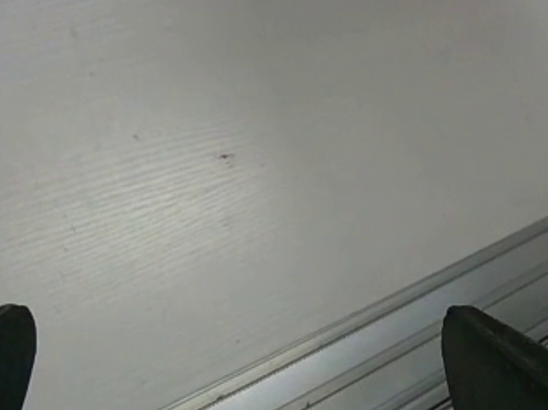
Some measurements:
<question>Estimate the distance that separates the aluminium rail @ (x=398, y=342) and the table @ (x=241, y=391). I need it in mm.</question>
<answer>109 mm.</answer>
<question>How far is the surface at (x=175, y=164) from the surface at (x=20, y=257)? I need it in mm.</question>
<answer>98 mm.</answer>
<question>Camera distance of the aluminium rail @ (x=398, y=342)? I need it in mm.</question>
<answer>422 mm.</answer>
<question>Looking at this photo, what's the depth of the table @ (x=241, y=391)? I need it in mm.</question>
<answer>374 mm.</answer>
